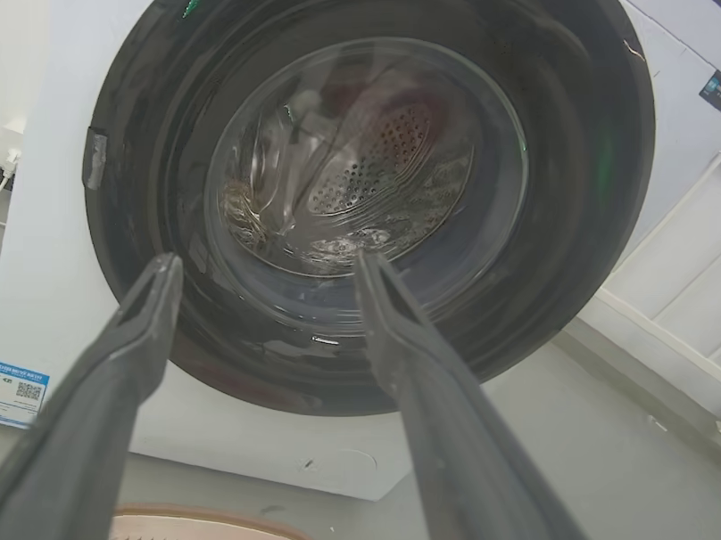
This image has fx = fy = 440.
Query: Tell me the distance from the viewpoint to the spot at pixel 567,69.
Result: 377 millimetres.
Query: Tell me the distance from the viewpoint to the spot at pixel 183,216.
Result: 391 millimetres.
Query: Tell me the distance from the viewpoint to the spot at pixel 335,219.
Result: 484 millimetres.
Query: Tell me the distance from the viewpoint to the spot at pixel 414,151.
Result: 446 millimetres.
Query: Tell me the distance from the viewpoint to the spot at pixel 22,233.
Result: 367 millimetres.
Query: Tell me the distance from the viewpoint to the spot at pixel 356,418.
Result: 620 millimetres.
